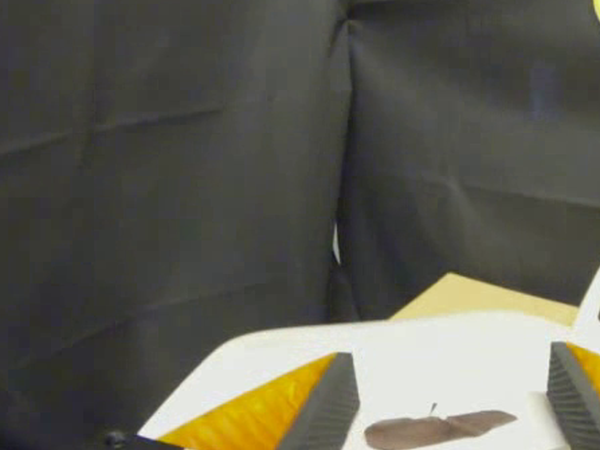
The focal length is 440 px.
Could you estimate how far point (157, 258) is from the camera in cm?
80.0

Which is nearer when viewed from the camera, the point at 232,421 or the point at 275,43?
the point at 232,421

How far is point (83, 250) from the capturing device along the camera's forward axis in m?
0.715

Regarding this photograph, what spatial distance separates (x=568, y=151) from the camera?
60.8cm

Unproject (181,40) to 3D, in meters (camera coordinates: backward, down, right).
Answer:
(-0.694, -0.354, -0.236)

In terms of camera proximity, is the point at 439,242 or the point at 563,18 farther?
the point at 439,242

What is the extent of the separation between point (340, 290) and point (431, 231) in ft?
1.213

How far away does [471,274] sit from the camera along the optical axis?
850 millimetres

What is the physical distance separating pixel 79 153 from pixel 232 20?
15.42 inches

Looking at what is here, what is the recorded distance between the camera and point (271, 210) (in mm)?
913

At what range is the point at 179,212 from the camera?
0.800m

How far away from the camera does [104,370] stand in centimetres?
78.7

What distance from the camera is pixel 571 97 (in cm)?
57.3

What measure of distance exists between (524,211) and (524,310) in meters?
0.213

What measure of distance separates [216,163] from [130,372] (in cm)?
52.9

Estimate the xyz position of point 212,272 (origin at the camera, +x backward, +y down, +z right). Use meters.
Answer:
(-0.874, 0.111, -0.184)

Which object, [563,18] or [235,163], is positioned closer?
[563,18]

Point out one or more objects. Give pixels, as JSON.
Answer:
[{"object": "glossy white rice cooker", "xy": [438, 435]}]
